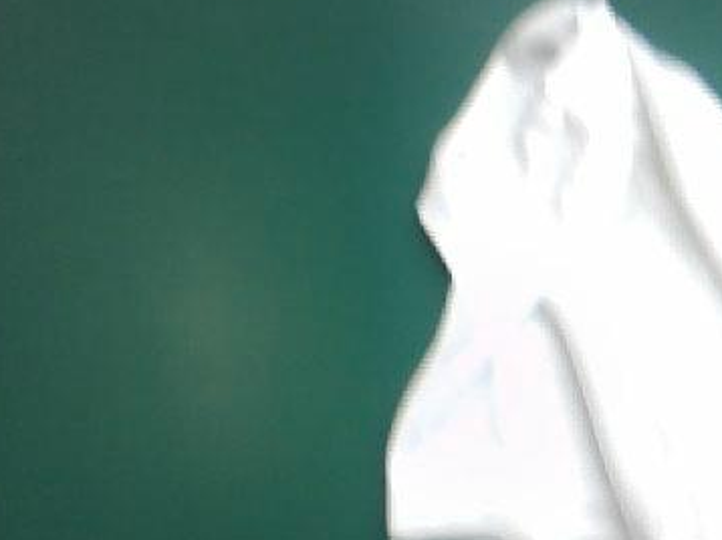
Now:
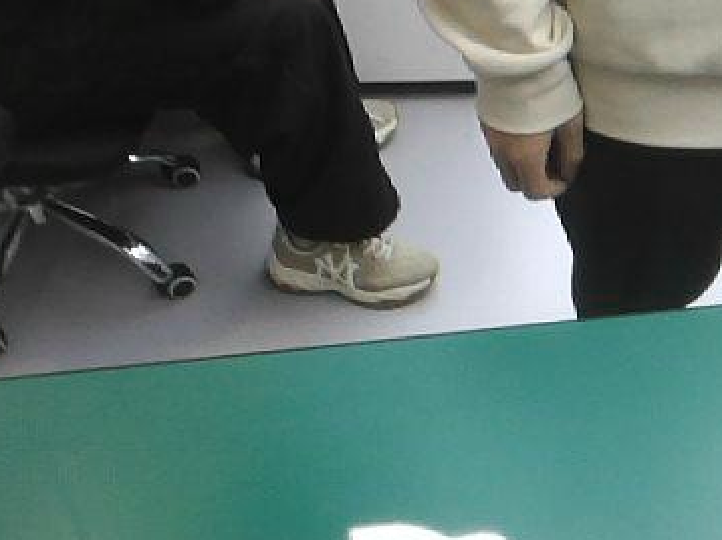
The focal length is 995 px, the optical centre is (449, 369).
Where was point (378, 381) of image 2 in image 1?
out of view
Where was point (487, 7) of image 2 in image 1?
out of view
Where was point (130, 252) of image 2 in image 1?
out of view
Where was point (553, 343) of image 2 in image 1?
out of view
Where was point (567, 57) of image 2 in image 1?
out of view
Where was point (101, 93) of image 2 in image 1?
out of view
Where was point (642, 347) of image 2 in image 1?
out of view
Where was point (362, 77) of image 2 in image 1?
out of view
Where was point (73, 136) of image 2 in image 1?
out of view
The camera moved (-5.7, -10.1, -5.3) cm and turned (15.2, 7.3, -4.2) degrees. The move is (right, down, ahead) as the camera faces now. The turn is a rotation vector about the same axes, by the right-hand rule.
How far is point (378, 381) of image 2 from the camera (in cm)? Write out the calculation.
In image 1: out of view, so can't triangulate
Depth by eye ≈ 57.6 cm
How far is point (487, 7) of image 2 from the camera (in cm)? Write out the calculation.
In image 1: out of view, so can't triangulate
Depth by eye ≈ 70.1 cm
